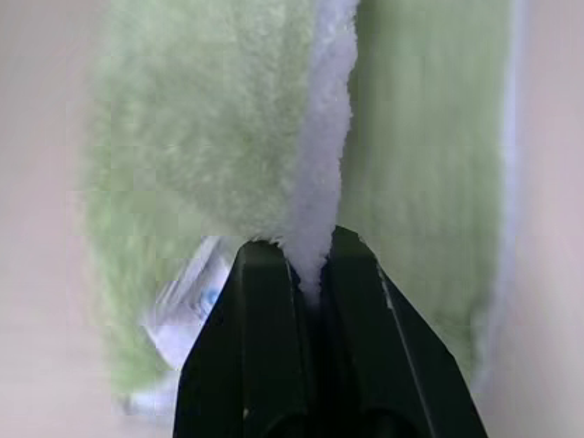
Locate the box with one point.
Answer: I don't see the box anywhere in the frame.
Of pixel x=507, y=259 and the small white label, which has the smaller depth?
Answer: The small white label is nearer.
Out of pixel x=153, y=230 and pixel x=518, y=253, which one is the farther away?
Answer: Probably pixel x=518, y=253.
